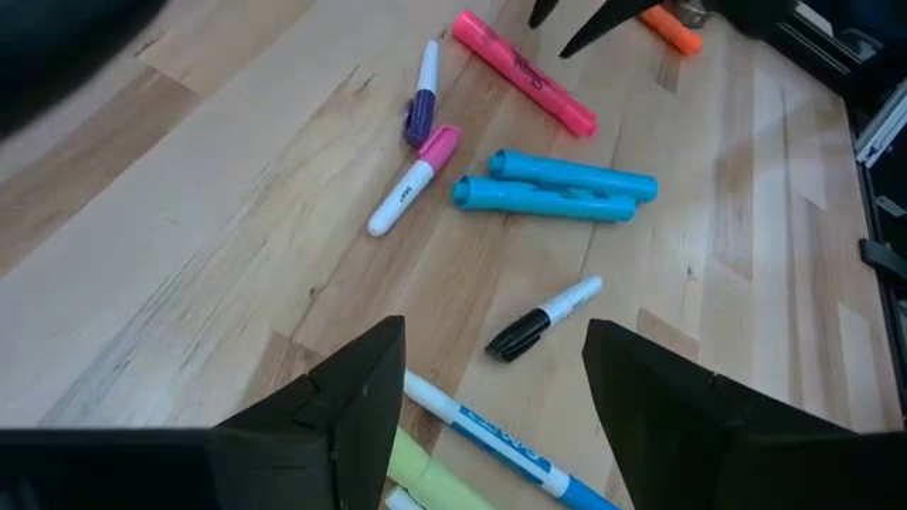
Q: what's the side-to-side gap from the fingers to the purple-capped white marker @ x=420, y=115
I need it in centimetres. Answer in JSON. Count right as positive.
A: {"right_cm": -3.2}
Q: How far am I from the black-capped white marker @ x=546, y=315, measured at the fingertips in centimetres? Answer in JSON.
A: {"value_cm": 13.1}
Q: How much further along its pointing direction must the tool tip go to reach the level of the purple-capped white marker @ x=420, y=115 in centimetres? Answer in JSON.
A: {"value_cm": 17.9}
